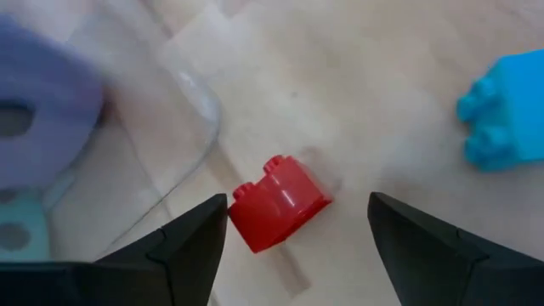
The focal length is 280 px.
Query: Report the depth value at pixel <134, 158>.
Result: Pixel <134, 158> is at a depth of 6.2 inches.
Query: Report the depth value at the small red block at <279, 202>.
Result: The small red block at <279, 202> is at a depth of 3.8 inches.
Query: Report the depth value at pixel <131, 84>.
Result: Pixel <131, 84> is at a depth of 6.6 inches.
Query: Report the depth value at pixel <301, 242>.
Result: Pixel <301, 242> is at a depth of 4.8 inches.
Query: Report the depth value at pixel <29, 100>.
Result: Pixel <29, 100> is at a depth of 5.2 inches.
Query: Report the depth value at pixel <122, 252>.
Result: Pixel <122, 252> is at a depth of 2.4 inches.
